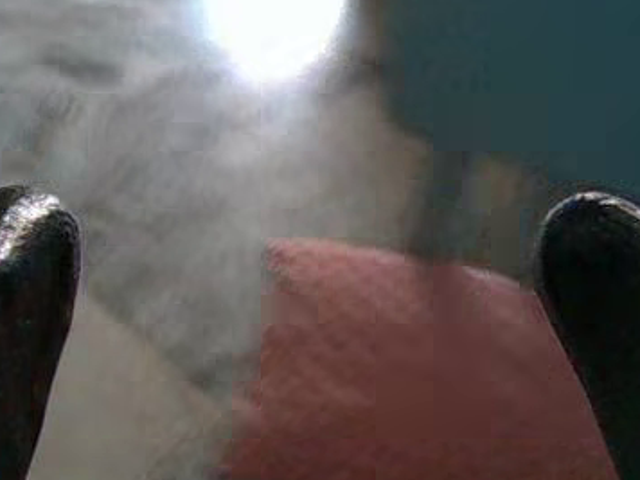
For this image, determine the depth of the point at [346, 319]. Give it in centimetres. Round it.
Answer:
I'd estimate 65 cm.
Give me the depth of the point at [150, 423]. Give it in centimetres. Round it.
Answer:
Somewhere near 98 cm.
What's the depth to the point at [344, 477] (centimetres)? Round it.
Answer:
The point at [344, 477] sits about 57 cm away.
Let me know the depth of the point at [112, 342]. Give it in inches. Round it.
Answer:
Roughly 42 in.
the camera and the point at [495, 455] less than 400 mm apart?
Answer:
no
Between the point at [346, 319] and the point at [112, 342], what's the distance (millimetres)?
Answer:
The distance is about 526 mm.
